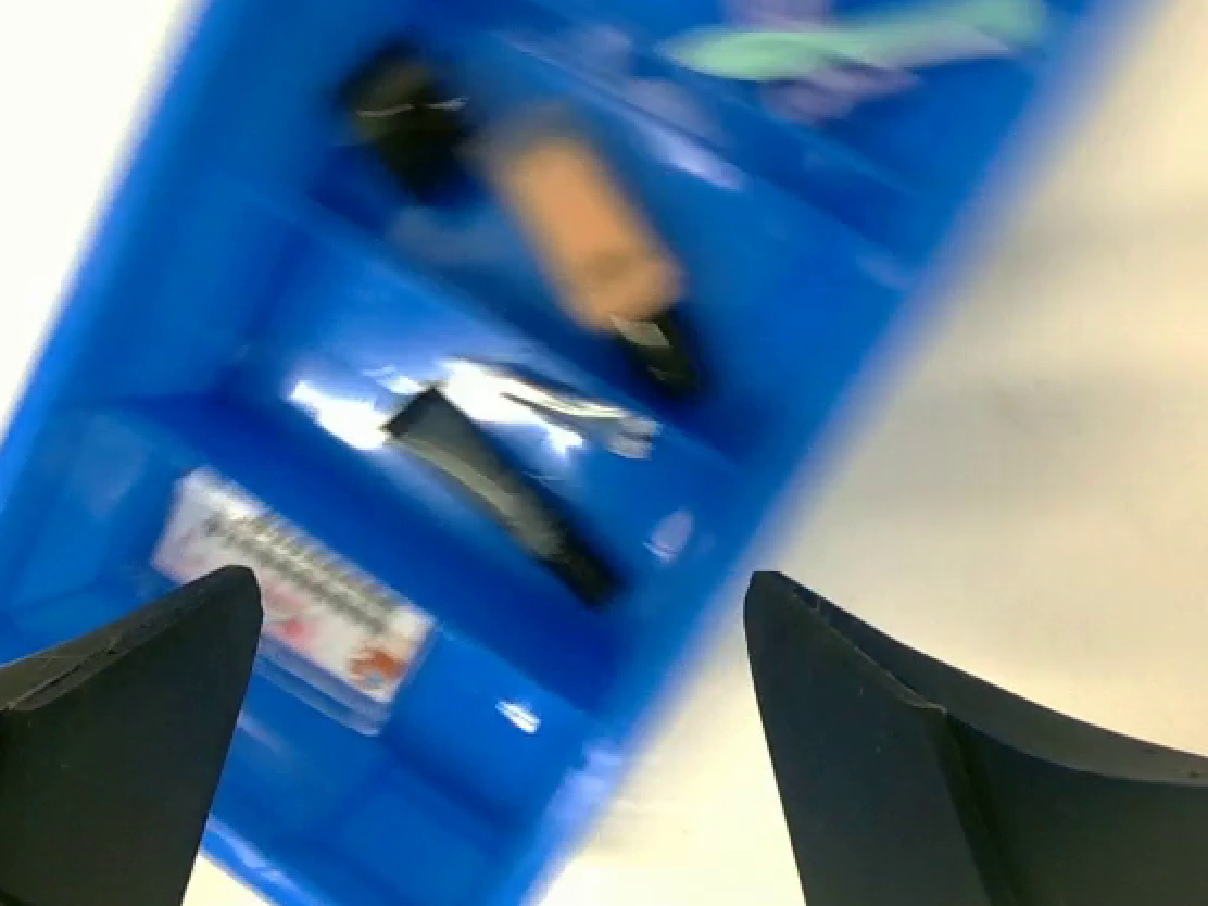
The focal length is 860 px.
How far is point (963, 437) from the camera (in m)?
0.27
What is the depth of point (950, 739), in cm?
7.7
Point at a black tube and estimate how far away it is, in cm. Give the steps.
Position in the image: (429, 429)
Edges: (406, 406), (615, 590)
Apparent size = √((615 - 406)² + (590 - 406)²) = 278 px
Physical size ≈ 9.3 cm
Depth = focal length · physical size / apparent size = 860 · 9.3 / 278 = 28.8 cm
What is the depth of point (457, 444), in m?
0.28
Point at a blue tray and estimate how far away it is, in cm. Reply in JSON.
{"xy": [259, 266], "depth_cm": 29.2}
